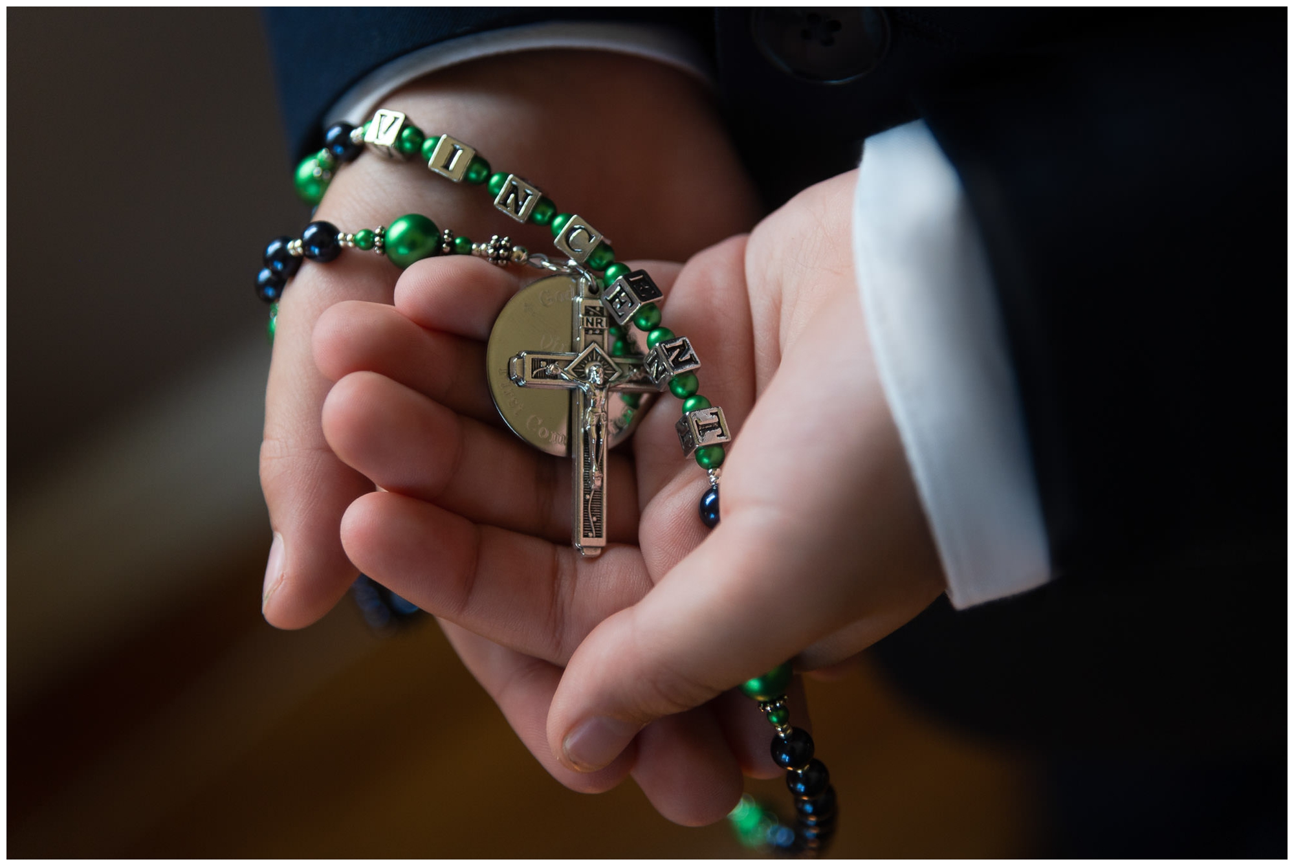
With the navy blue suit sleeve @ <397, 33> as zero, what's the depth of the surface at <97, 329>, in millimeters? 84 mm
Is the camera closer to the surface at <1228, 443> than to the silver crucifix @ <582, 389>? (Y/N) Y
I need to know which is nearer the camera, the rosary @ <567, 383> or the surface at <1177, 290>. the surface at <1177, 290>
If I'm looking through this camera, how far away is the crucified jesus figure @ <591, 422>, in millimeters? 192 mm
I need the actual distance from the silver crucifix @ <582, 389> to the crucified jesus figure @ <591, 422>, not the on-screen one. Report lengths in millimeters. 7 mm
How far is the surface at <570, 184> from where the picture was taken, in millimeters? 227 mm
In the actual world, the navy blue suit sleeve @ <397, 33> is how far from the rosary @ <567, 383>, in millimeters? 81 mm
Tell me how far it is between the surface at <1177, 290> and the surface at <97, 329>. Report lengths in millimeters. 272 mm
